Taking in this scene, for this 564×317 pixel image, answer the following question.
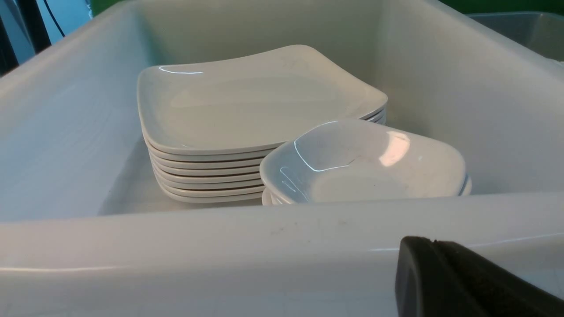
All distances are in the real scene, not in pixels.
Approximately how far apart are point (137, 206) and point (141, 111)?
9.2cm

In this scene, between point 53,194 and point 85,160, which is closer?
point 53,194

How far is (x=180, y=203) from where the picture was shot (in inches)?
14.94

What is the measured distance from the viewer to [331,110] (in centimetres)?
41.2

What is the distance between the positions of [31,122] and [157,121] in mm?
113

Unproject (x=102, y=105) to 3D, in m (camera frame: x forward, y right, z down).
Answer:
(0.403, -0.182, -0.058)

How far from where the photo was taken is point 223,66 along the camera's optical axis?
50.4cm

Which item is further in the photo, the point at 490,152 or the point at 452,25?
the point at 452,25

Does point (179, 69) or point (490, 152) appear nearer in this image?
point (490, 152)

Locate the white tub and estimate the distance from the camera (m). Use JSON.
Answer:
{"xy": [264, 246], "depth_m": 0.132}

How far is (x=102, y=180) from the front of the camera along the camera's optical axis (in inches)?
15.20

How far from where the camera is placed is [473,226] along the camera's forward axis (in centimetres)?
13.8

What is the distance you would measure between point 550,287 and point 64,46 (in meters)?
0.382

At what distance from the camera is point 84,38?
381 millimetres

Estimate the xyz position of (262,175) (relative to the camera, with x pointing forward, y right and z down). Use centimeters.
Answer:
(25.2, -1.4, 0.8)

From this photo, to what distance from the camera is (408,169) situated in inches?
10.94

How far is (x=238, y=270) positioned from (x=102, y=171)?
30.7 cm

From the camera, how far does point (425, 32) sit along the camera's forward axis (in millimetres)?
415
